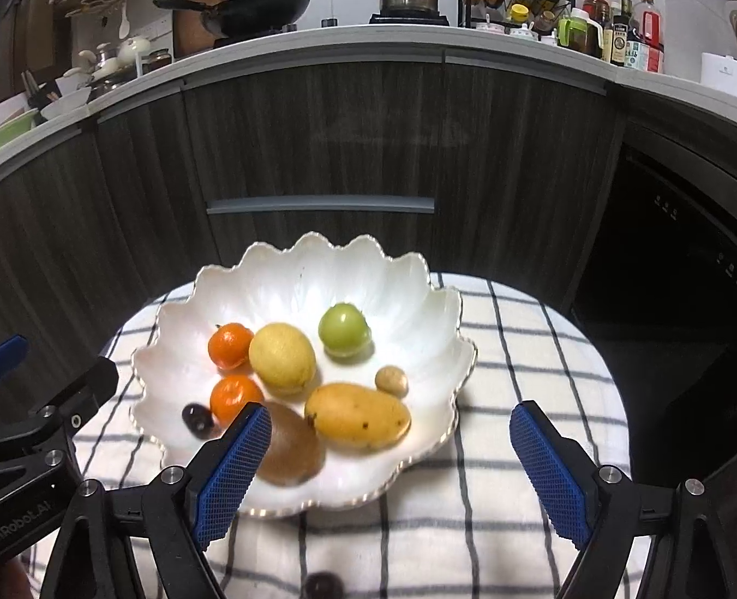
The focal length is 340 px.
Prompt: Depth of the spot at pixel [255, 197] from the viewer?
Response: 78.9 cm.

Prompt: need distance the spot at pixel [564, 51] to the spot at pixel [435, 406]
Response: 69.0 cm.

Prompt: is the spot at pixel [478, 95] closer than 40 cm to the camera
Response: No.

